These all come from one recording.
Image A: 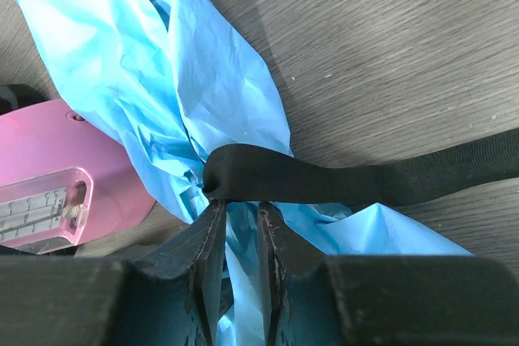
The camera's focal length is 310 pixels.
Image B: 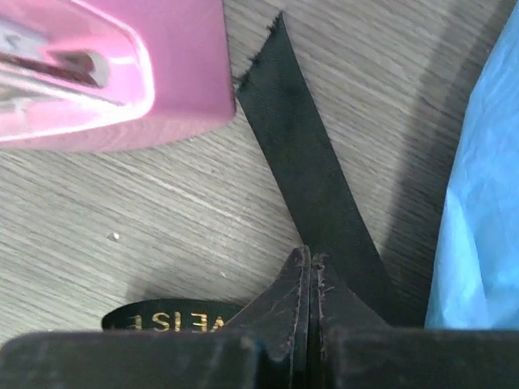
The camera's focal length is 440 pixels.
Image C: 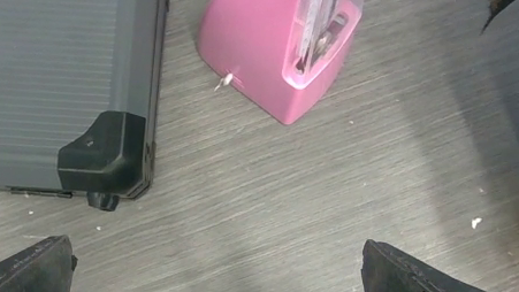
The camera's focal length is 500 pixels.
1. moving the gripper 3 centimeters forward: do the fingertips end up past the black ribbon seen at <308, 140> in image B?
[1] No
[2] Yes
[1] No
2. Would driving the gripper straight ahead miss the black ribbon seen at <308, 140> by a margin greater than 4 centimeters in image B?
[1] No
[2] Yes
[1] No
